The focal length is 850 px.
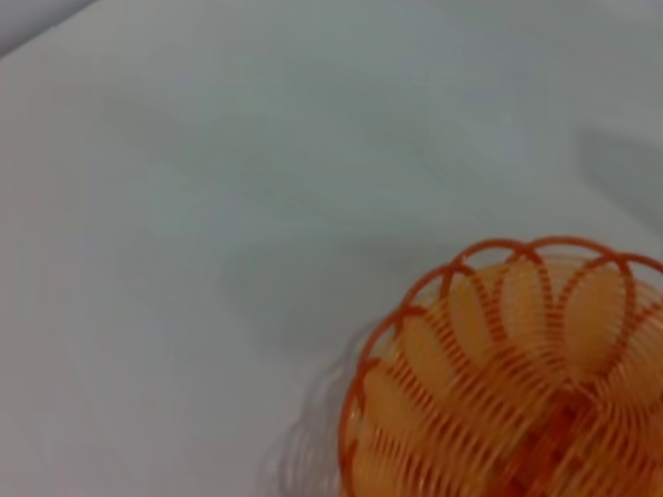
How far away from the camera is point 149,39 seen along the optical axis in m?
0.463

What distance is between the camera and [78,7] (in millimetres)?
476

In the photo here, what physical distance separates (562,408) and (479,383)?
0.107 feet

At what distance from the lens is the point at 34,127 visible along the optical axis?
0.406m

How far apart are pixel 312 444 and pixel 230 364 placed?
0.151 ft

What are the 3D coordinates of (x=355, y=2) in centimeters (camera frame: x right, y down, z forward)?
(1.5, -15.2, 51.9)

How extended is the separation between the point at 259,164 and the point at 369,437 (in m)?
0.162

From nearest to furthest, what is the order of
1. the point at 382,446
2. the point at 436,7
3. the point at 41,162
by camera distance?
the point at 382,446
the point at 41,162
the point at 436,7

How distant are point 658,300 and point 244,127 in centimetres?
21.0

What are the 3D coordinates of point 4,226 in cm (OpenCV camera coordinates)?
(-14.1, -1.0, 36.4)

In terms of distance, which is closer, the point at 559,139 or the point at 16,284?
the point at 16,284

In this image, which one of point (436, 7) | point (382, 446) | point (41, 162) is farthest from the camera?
point (436, 7)

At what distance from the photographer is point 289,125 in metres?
0.435

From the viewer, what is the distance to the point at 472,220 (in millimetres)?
412

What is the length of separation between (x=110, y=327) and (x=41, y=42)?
189 millimetres

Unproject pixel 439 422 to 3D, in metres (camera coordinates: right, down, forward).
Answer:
(0.040, 0.065, 0.322)

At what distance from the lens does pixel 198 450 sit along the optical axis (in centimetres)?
31.2

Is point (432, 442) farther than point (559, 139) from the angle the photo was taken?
No

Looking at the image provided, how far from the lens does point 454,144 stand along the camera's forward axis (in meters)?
0.447

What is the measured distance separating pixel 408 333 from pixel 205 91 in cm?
19.0

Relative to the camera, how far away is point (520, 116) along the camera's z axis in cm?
47.1

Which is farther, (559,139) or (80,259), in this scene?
(559,139)

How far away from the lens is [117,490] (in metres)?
0.297
